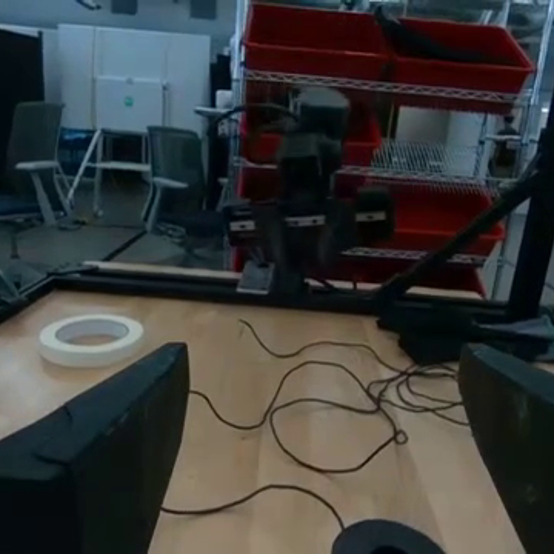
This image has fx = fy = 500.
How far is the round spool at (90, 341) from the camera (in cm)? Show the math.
Actual size ≈ 10.1 cm
Endpoints: (40, 341), (136, 341)
Apparent size = 136 - 40 = 96 px
Distance = focal length · actual size / apparent size = 500 · 10.1 / 96 = 52.6 cm
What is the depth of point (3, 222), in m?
2.743
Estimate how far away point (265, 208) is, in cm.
52.9
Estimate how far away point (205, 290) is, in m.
0.767
